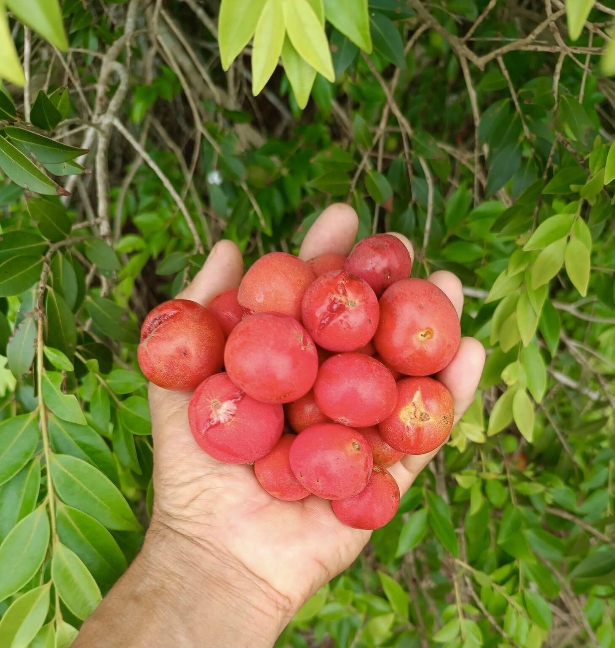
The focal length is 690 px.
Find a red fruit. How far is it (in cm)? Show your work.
Position in the image: (417, 328)
Endpoints: (410, 279), (424, 375)
Span in the image = √((424 - 410)² + (375 - 279)²) = 97 px
Real span ≈ 3.8 cm
Depth = focal length · real span / span in the image = 690 · 3.8 / 97 = 27.0 cm
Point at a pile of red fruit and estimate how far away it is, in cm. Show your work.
Position in the image: (314, 374)
Endpoints: (138, 356), (447, 389)
Span in the image = √((447 - 138)² + (389 - 356)²) = 311 px
Real span ≈ 11.9 cm
Depth = focal length · real span / span in the image = 690 · 11.9 / 311 = 26.4 cm
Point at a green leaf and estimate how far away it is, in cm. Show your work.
Position in the image: (91, 492)
Endpoints: (51, 459), (139, 530)
Span in the image = √((139 - 51)² + (530 - 459)²) = 113 px
Real span ≈ 4.3 cm
Depth = focal length · real span / span in the image = 690 · 4.3 / 113 = 26.3 cm
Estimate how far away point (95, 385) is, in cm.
29.9
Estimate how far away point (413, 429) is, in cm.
26.0
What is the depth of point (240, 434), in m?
0.253
